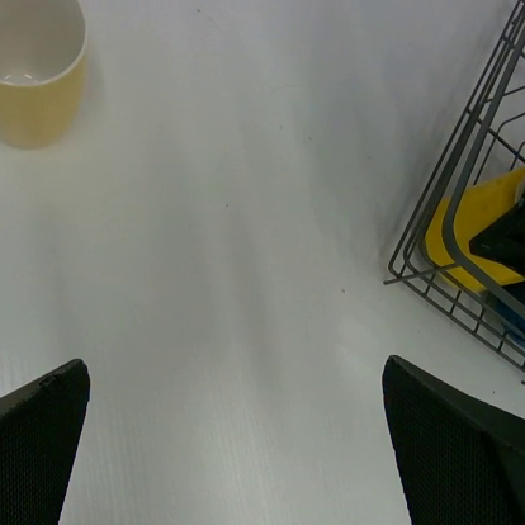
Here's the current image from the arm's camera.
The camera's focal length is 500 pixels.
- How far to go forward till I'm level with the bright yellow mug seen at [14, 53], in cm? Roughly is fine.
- Approx. 27 cm.
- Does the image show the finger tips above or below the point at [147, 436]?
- In the image, the finger tips are above the point at [147, 436].
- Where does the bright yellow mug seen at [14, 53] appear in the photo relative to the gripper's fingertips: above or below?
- The bright yellow mug seen at [14, 53] appears above the gripper's fingertips in the photo.
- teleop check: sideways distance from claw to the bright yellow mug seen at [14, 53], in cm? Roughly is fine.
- 15 cm left, approximately.
